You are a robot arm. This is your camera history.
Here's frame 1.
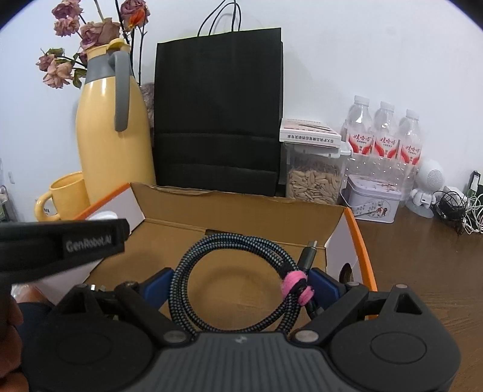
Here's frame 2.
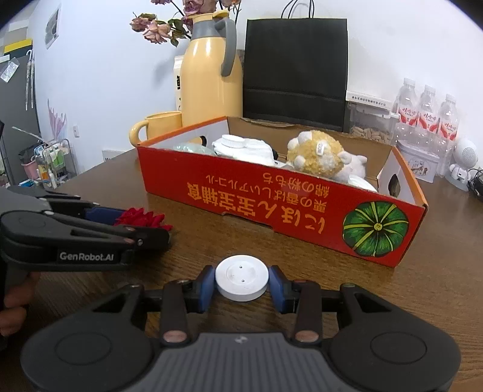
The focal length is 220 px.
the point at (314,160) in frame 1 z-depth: 358 millimeters
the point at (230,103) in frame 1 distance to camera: 362 millimeters
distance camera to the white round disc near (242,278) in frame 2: 146 millimeters
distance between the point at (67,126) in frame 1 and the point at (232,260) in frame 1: 788 millimeters
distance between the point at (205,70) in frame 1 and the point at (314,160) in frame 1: 258 millimeters
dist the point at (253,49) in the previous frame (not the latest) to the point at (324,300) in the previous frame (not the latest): 379 millimeters
